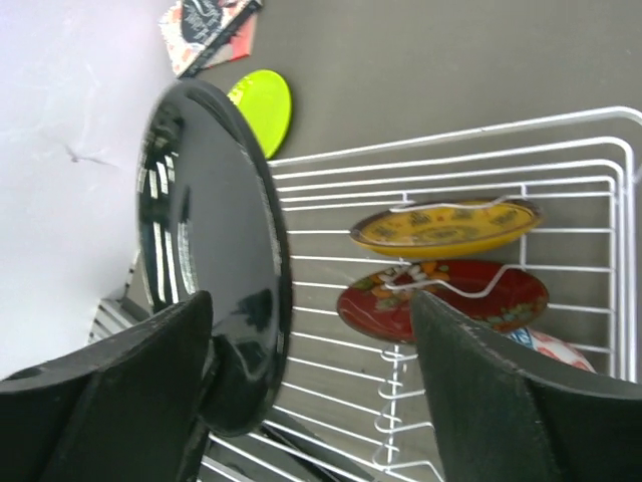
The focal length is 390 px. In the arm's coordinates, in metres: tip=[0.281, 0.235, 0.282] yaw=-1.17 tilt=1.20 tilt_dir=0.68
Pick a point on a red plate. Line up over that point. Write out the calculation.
Red plate: at (375, 310)
Spot straight below the gripper: (311, 297)
Error right in the image ≈ -0.059 m (measured parallel to the ground, though from here the point appears right of the landing spot)
Error up in the image ≈ 0.007 m (measured parallel to the ground, though from here the point appears below the landing spot)
Image right, in the arm's axes = (cos(yaw), sin(yaw)) = (cos(-1.17), sin(-1.17)) = (0.390, -0.921)
Image up, in the arm's axes = (-sin(yaw), cos(yaw)) = (0.921, 0.390)
Move = error right × image right + error up × image up = -0.059 × (0.390, -0.921) + 0.007 × (0.921, 0.390) = (-0.017, 0.057) m
Goal = tip + move = (0.281, 0.235) + (-0.017, 0.057) = (0.264, 0.292) m
Length of the move = √((-0.017)² + 0.057²) = 0.059 m
Lined up before the move (within 0.02 m)? 0.059 ≥ 0.02, so no
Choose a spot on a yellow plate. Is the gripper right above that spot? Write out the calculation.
Yellow plate: at (433, 230)
Spot straight below the gripper: (311, 297)
Error right in the image ≈ -0.016 m (measured parallel to the ground, though from here the point appears right of the landing spot)
Error up in the image ≈ 0.073 m
Image right, in the arm's axes = (cos(yaw), sin(yaw)) = (cos(-1.17), sin(-1.17)) = (0.390, -0.921)
Image up, in the arm's axes = (-sin(yaw), cos(yaw)) = (0.921, 0.390)
Move = error right × image right + error up × image up = -0.016 × (0.390, -0.921) + 0.073 × (0.921, 0.390) = (0.061, 0.043) m
Goal = tip + move = (0.281, 0.235) + (0.061, 0.043) = (0.342, 0.278) m
Length of the move = √(0.061² + 0.043²) = 0.075 m
Lined up (within 0.02 m)? 0.075 ≥ 0.02, so no
